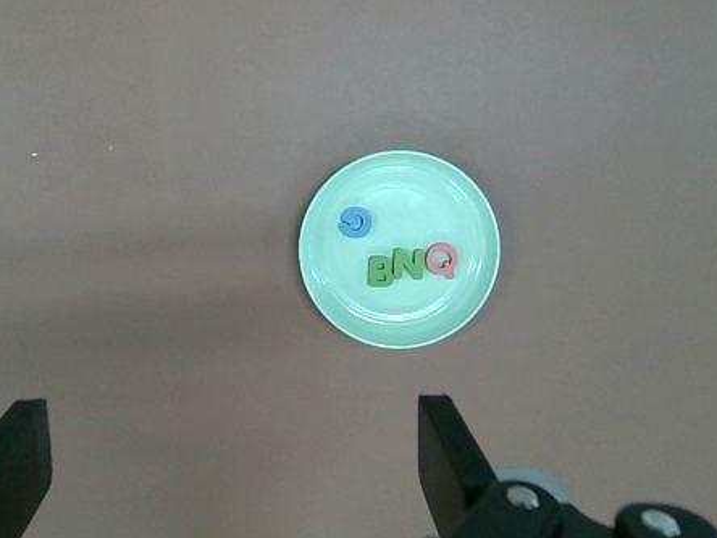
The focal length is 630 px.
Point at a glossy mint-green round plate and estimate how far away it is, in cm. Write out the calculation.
Pixel: (398, 230)
Endpoints: (299, 249), (499, 249)
Size in pixels = 499 - 299 = 200 px
Actual size: about 19.6 cm
Depth = focal length * actual size / size in pixels = 630 * 19.6 / 200 = 61.7 cm
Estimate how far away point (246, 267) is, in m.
0.649
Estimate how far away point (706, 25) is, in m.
0.611
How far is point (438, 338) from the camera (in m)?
0.614
